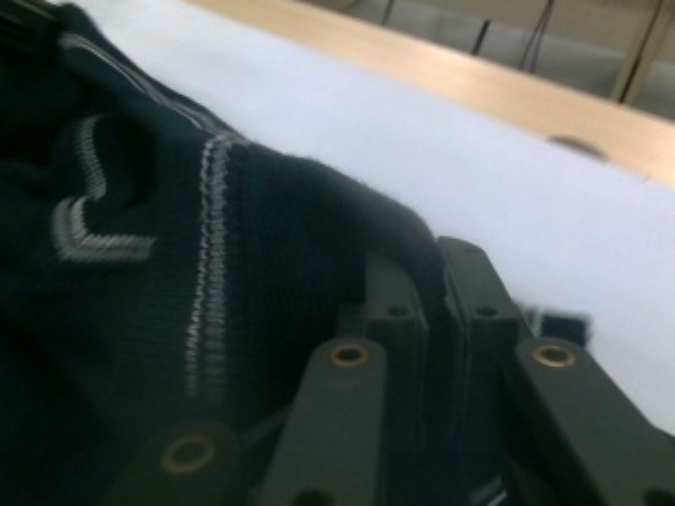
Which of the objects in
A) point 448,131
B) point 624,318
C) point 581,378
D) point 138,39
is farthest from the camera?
point 138,39

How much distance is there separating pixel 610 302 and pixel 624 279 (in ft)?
0.06

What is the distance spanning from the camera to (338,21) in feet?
1.50

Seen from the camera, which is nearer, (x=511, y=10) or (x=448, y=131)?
(x=448, y=131)

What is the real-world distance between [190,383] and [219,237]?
0.03 meters

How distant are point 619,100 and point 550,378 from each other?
1497 mm

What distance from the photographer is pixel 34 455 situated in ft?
0.47

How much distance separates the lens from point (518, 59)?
1.69 meters

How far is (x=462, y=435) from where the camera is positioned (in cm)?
8.3

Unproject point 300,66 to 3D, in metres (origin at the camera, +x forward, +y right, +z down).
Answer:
(0.361, -0.026, -0.138)

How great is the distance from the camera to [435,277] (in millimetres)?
98

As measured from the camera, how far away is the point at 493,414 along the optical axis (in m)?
0.08

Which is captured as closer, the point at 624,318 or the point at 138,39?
the point at 624,318

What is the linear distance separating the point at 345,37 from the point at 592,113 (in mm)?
223

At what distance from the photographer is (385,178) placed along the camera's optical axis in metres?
0.27

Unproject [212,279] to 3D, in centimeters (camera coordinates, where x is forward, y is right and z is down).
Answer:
(10.4, -2.6, 0.6)

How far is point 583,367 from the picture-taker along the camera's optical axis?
6.6 cm

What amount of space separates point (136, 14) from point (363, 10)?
1795mm

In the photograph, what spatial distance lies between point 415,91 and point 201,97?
145 mm

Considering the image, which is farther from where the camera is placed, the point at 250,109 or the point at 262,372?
the point at 250,109

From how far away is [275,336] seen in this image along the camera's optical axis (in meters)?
0.10

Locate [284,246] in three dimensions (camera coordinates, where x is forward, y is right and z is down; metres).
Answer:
(0.111, -0.011, -0.002)

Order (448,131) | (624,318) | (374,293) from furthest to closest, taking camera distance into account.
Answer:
1. (448,131)
2. (624,318)
3. (374,293)
